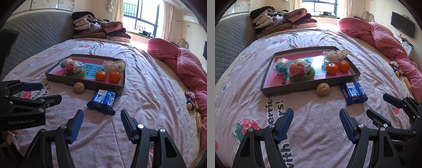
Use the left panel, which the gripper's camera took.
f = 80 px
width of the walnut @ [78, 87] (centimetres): 3.5
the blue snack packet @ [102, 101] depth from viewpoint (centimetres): 18.1
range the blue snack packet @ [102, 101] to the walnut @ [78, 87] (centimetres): 8.2
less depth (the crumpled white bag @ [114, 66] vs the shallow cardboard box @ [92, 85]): shallow cardboard box
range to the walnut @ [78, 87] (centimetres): 21.5
